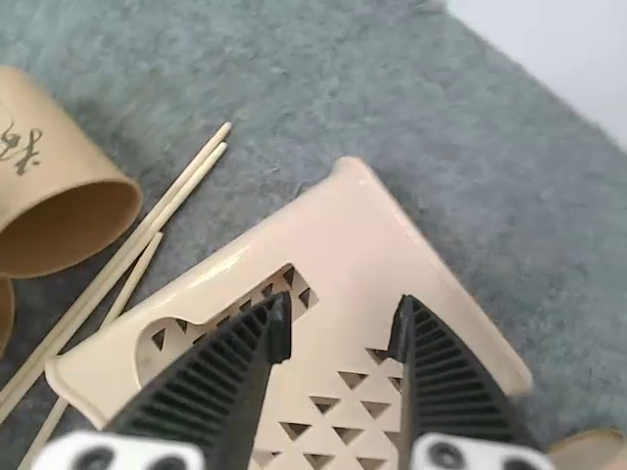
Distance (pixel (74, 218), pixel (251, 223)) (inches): 3.8
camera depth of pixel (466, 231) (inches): 11.2
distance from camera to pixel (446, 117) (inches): 11.8
